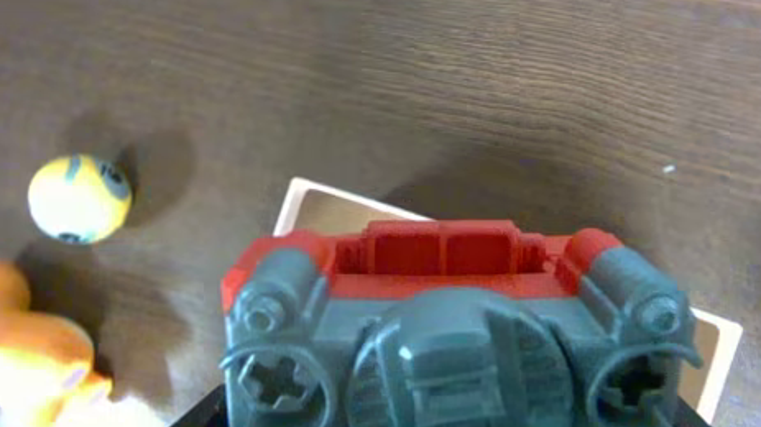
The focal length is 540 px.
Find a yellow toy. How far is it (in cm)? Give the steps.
Position in the image: (79, 192)
Edges: (65, 240), (92, 159)
Size in the image = √((92 − 65)² + (240 − 159)²) = 85 px
Real size ≈ 5.5 cm
Depth = focal length × real size ÷ size in the image = 540 × 5.5 ÷ 85 = 34.9 cm
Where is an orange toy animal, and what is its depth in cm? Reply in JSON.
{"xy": [22, 348], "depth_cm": 32.5}
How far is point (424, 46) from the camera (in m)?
0.337
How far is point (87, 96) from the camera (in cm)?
39.9
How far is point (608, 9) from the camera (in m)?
0.310
